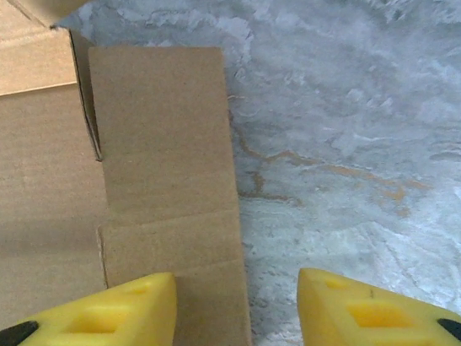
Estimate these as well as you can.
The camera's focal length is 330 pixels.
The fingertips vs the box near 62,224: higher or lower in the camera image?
lower

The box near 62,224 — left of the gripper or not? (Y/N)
Y

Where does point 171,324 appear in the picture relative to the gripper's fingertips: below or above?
below

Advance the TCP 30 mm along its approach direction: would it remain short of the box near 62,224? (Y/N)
Y

